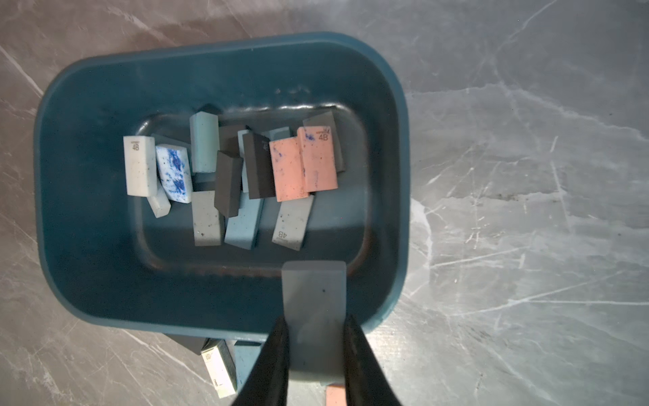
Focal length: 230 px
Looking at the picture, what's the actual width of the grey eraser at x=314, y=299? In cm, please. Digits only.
2.2

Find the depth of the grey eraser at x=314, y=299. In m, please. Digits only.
0.087

